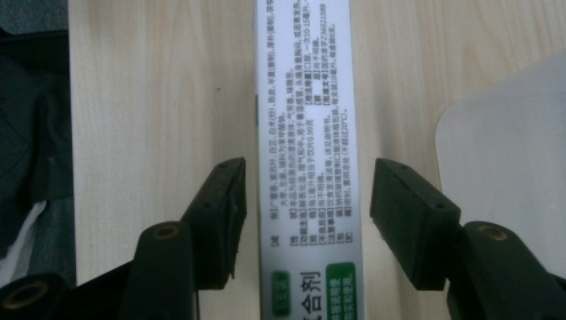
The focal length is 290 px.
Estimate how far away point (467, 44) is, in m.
0.186
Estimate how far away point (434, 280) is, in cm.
7.3
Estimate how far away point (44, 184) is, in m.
0.237
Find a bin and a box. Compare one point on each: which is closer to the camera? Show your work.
Bin: pixel (506, 154), depth ≈ 18.3 cm
Box: pixel (303, 134), depth ≈ 7.6 cm
Compare the depths: 7.6 < 18.3
Closer to the camera: box
